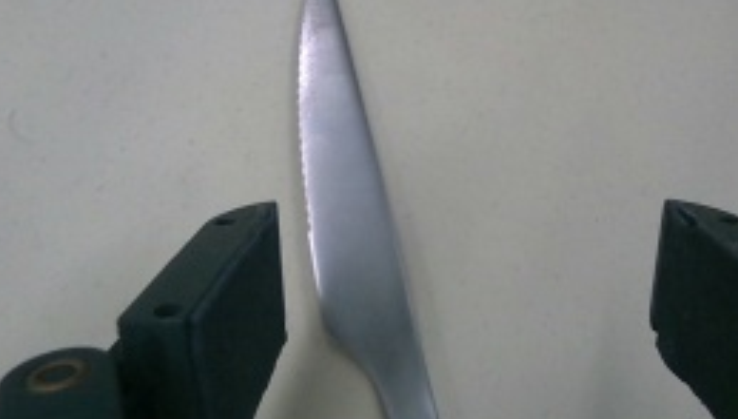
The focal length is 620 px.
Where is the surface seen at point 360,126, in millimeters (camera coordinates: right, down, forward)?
(-2, -21, 160)

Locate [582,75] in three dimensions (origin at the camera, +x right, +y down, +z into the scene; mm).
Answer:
(63, -39, 176)

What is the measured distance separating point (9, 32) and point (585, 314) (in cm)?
16.2

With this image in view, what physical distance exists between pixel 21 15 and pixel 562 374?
0.536 feet

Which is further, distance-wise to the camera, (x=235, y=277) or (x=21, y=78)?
(x=21, y=78)

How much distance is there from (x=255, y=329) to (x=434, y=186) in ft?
0.278

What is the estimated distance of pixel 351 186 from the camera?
6.13 inches

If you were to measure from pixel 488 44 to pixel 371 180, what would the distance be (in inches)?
2.20

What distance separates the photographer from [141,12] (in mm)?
165

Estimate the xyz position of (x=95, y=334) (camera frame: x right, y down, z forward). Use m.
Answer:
(-0.061, 0.028, 0.143)

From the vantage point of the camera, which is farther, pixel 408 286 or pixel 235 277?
pixel 408 286

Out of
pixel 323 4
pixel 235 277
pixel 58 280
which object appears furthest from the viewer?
pixel 323 4

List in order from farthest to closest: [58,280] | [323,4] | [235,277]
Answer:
1. [323,4]
2. [58,280]
3. [235,277]

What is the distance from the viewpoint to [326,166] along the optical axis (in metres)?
0.156

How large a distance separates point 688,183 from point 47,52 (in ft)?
0.576

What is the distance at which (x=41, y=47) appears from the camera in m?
0.159

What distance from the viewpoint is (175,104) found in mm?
159

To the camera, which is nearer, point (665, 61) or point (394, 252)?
point (394, 252)

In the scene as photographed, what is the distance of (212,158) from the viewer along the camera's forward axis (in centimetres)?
15.7

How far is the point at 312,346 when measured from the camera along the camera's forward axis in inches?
5.82

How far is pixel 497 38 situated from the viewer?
176 mm

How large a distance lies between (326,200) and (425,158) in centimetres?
3.0

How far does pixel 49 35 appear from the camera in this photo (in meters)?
0.160
